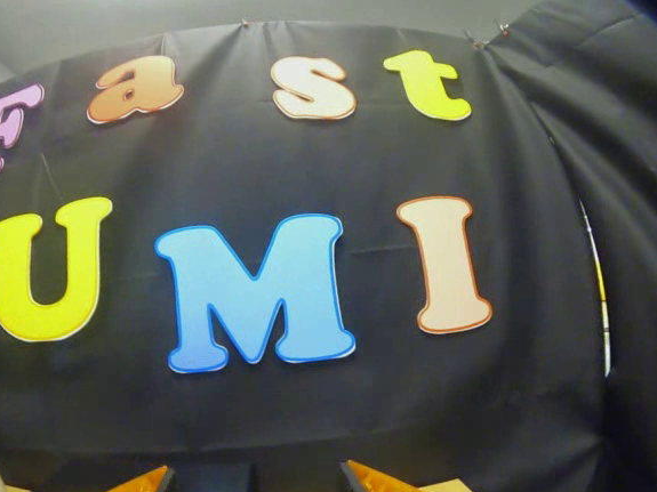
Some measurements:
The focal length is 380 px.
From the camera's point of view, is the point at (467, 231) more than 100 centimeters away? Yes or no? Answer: No.
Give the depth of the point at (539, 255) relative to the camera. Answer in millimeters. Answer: 692 millimeters.
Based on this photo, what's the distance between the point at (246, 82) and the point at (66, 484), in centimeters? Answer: 91.1 centimeters.
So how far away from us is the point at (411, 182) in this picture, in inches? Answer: 27.4 inches.
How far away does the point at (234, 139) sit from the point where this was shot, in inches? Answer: 26.2 inches.
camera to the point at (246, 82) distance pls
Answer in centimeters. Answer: 70.0 centimeters.
